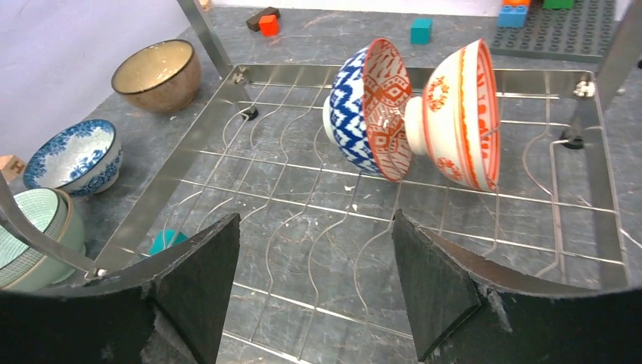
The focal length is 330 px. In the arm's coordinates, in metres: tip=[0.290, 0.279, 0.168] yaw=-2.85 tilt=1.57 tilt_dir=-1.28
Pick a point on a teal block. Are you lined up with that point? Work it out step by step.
Teal block: at (422, 26)
Where the gripper would land, going straight down: (358, 321)
Offset right in the picture ≈ 0.124 m
Offset up in the picture ≈ 0.376 m
Picture right, in the arm's axes = (cos(yaw), sin(yaw)) = (cos(-2.85), sin(-2.85)) = (-0.958, -0.287)
Picture up, in the arm's axes = (-sin(yaw), cos(yaw)) = (0.287, -0.958)
Move = offset right × picture right + offset up × picture up = 0.124 × (-0.958, -0.287) + 0.376 × (0.287, -0.958) = (-0.011, -0.396) m
New position = tip + move = (0.290, 0.279) + (-0.011, -0.396) = (0.279, -0.117) m
Length of the move = √((-0.011)² + (-0.396)²) = 0.396 m
Lined up (within 0.02 m)? 0.396 ≥ 0.02, so no
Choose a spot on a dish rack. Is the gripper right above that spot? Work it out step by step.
Dish rack: at (255, 164)
Where the gripper would land, going straight down: (358, 321)
Offset right in the picture ≈ -0.111 m
Offset up in the picture ≈ 0.190 m
Picture right, in the arm's axes = (cos(yaw), sin(yaw)) = (cos(-2.85), sin(-2.85)) = (-0.958, -0.287)
Picture up, in the arm's axes = (-sin(yaw), cos(yaw)) = (0.287, -0.958)
Move = offset right × picture right + offset up × picture up = -0.111 × (-0.958, -0.287) + 0.190 × (0.287, -0.958) = (0.161, -0.150) m
New position = tip + move = (0.290, 0.279) + (0.161, -0.150) = (0.451, 0.129) m
Length of the move = √(0.161² + (-0.150)²) = 0.220 m
Lined up (within 0.02 m)? 0.220 ≥ 0.02, so no
